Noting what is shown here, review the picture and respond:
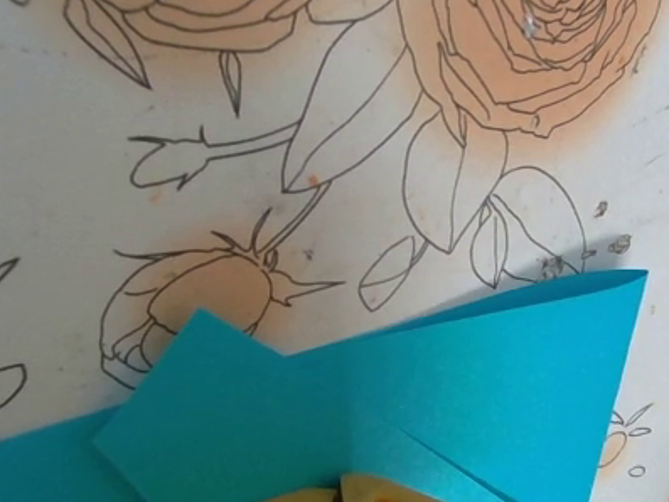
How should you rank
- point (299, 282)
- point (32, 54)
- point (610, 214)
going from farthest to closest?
point (610, 214) → point (299, 282) → point (32, 54)

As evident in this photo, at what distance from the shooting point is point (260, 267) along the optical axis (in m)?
0.072

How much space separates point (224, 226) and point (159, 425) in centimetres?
2.3

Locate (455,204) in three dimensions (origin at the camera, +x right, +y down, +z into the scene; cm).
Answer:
(1.5, -0.6, 8.3)

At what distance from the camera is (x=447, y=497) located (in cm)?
10.1

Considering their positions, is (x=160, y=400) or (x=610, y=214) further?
(x=610, y=214)

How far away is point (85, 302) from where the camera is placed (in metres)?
0.063

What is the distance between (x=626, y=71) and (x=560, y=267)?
2.8 cm

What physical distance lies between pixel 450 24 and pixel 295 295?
34 millimetres

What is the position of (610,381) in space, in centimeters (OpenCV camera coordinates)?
(4.5, 2.1, 10.9)

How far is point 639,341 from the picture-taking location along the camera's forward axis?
115 millimetres

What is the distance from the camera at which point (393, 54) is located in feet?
0.231

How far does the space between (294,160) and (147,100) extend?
0.016 metres

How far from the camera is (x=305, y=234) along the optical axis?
0.240 ft

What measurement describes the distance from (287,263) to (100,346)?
21 millimetres

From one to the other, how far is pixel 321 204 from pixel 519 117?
28mm

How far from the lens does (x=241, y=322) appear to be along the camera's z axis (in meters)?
0.073

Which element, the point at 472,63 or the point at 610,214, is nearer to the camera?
the point at 472,63

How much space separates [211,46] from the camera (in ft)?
0.198

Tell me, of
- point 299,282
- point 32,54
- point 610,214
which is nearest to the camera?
point 32,54

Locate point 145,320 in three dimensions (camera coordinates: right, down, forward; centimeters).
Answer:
(-1.9, 0.7, 6.7)

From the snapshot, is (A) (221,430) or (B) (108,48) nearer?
(B) (108,48)

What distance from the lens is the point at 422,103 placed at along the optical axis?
0.074m
